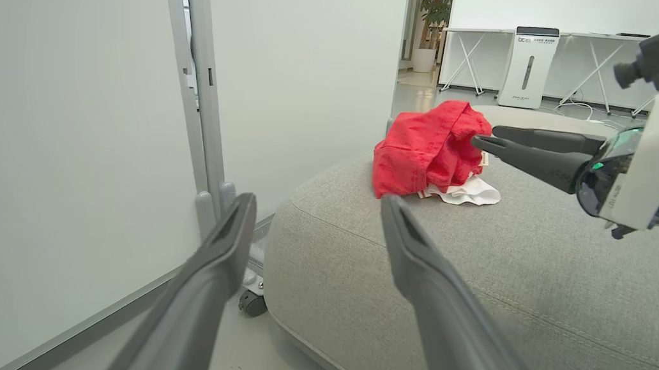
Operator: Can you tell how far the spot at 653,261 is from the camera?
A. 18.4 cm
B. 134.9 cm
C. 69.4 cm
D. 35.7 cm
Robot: D
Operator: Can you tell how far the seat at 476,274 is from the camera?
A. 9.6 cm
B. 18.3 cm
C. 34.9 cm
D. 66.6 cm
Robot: C
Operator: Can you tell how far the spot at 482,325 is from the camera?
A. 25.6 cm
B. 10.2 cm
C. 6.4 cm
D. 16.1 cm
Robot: C
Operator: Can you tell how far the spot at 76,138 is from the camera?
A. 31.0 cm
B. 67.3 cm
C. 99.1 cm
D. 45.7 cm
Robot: D
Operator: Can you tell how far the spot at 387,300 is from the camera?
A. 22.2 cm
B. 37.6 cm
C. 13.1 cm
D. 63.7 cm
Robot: B
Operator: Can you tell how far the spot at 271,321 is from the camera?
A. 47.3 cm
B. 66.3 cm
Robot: B
